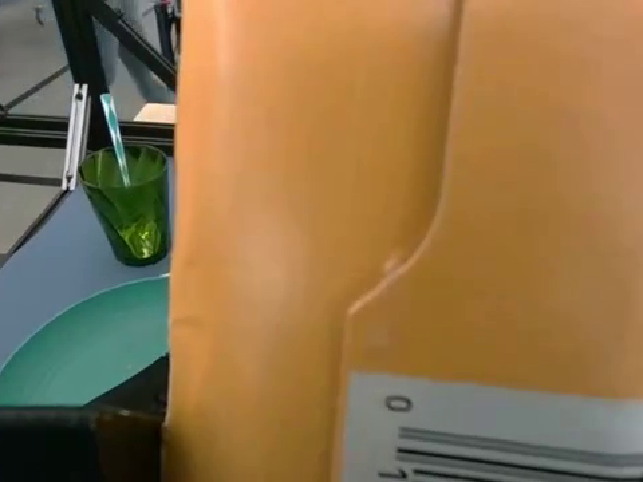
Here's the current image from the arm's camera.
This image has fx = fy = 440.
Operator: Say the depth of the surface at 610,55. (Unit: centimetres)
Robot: 5.1 centimetres
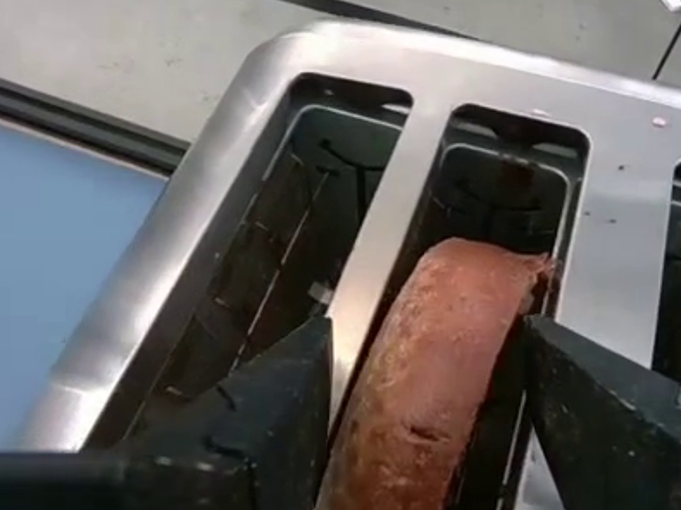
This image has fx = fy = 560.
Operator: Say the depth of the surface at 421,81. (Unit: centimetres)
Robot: 13.9 centimetres
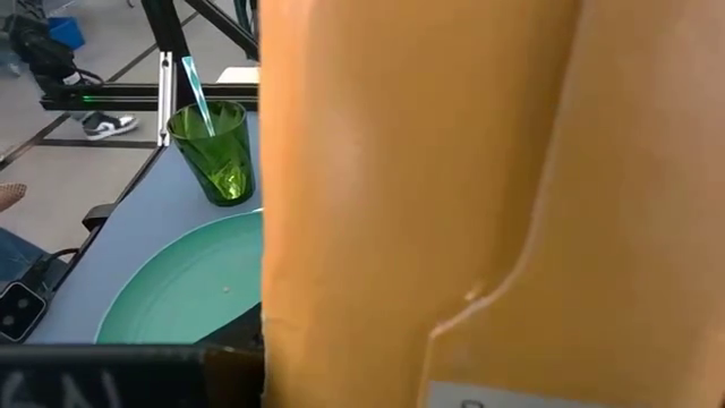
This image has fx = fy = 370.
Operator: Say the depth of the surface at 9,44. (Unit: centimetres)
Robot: 56.2 centimetres
